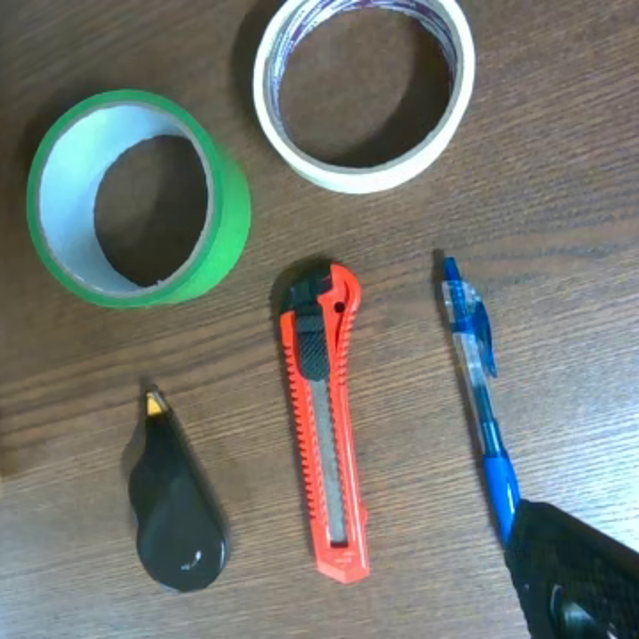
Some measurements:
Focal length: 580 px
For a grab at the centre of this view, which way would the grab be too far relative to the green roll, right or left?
right
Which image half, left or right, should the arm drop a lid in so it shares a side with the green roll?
left
